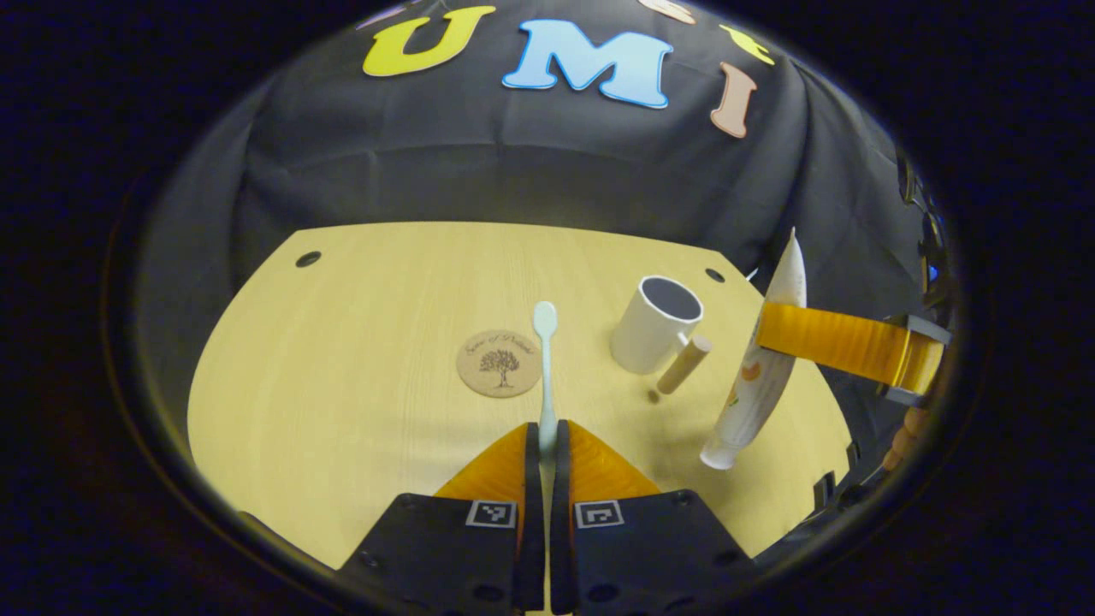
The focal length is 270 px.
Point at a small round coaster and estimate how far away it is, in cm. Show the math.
Position in the image: (500, 360)
Opposite edges: (456, 364), (541, 364)
Size in pixels = 541 - 456 = 85 px
True size ≈ 9.6 cm
Depth = focal length * true size / size in pixels = 270 * 9.6 / 85 = 30.5 cm
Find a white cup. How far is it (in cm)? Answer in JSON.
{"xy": [663, 315], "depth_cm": 26.3}
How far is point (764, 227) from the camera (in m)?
0.69
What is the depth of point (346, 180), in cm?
51.1
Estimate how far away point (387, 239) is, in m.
0.48
